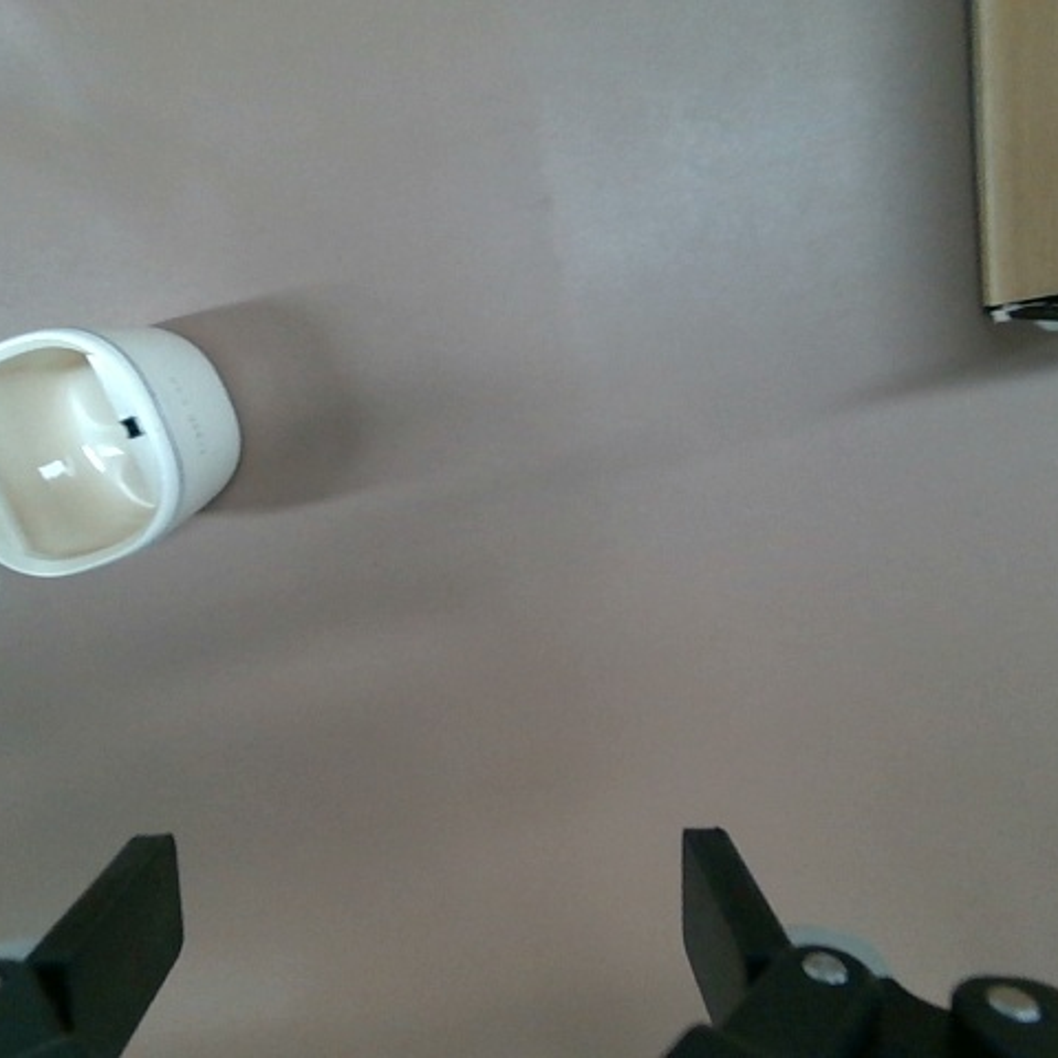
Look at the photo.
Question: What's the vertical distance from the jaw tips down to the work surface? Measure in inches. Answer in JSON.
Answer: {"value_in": 17.2}

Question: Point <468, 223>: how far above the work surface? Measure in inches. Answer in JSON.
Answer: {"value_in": 0.0}

